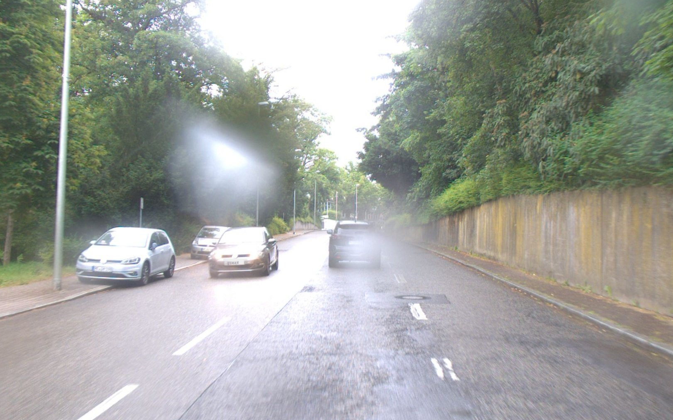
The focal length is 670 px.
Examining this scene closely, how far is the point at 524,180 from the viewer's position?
21380 millimetres

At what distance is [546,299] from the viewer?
1410 cm

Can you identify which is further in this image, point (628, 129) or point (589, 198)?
point (589, 198)

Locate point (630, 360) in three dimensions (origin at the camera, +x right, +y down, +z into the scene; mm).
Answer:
(3387, 1653, 7604)

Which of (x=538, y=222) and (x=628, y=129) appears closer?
(x=628, y=129)

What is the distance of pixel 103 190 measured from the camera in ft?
96.2

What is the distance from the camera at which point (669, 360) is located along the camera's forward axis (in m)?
7.86

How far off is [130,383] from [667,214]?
356 inches

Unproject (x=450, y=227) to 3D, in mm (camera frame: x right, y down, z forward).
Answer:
(6892, 1002, 40349)

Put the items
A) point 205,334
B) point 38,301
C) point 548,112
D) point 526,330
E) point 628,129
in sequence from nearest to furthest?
1. point 205,334
2. point 526,330
3. point 628,129
4. point 38,301
5. point 548,112

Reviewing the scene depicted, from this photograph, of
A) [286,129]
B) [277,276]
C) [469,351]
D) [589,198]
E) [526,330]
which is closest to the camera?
[469,351]

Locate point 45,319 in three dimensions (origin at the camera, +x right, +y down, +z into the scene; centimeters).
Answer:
(-497, 179, 1152)

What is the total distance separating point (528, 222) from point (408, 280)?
18.1 feet

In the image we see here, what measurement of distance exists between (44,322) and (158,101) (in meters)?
20.6

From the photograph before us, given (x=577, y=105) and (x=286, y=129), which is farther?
(x=286, y=129)

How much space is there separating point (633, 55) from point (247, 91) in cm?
4235

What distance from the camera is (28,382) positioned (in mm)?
6610

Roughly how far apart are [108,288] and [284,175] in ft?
173

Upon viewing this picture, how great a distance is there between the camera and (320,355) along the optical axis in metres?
7.82

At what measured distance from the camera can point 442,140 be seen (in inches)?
1656

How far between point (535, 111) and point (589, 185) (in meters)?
3.41

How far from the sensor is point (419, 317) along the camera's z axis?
11.0 meters

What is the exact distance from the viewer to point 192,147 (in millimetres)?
31675
